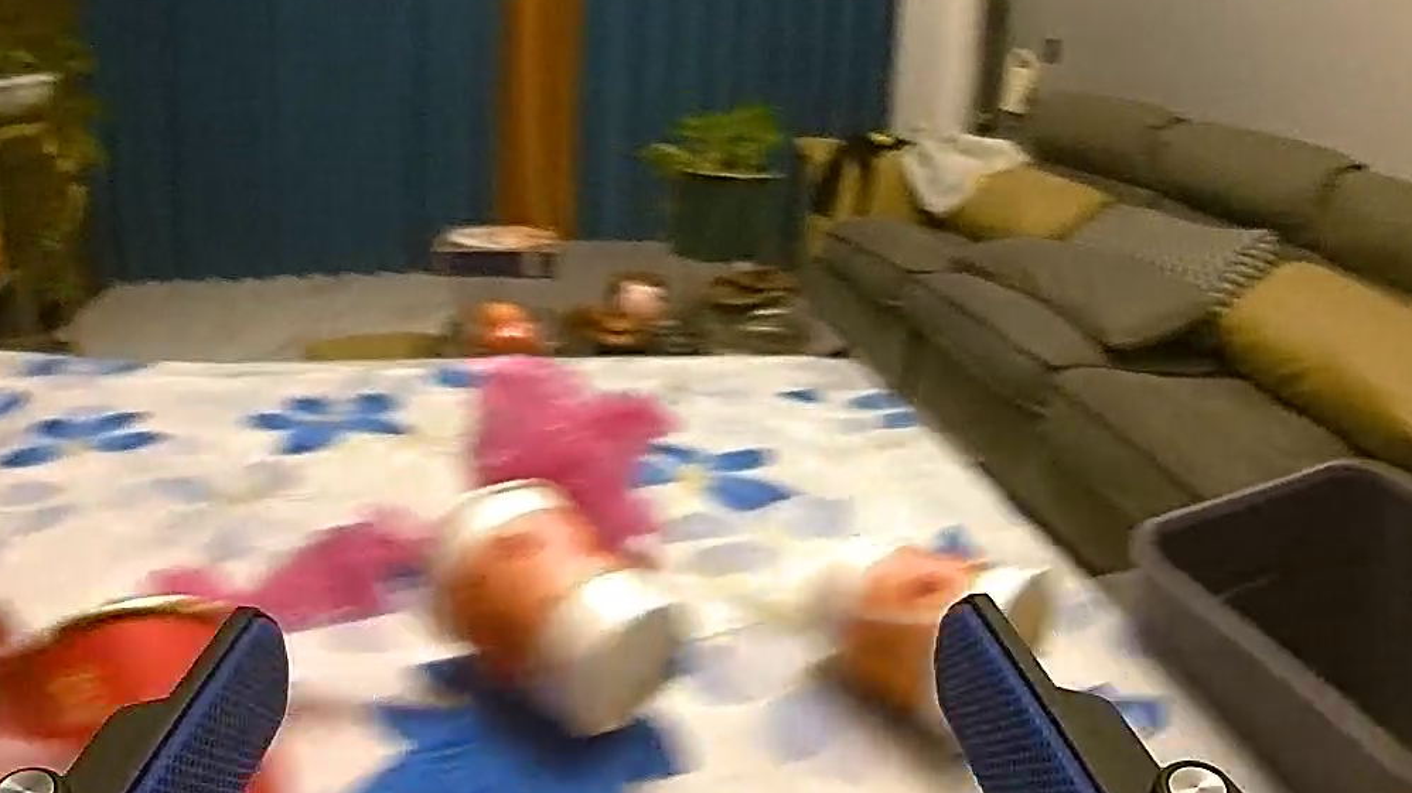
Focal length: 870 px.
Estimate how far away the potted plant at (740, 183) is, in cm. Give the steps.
Physical size: about 18.6 cm
Endpoints: (668, 183), (781, 183)
Apparent size = 781 - 668 = 113 px
Depth = focal length * physical size / apparent size = 870 * 18.6 / 113 = 143.2 cm
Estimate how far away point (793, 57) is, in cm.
322.8
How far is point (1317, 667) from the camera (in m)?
0.38
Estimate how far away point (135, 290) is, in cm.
299.7
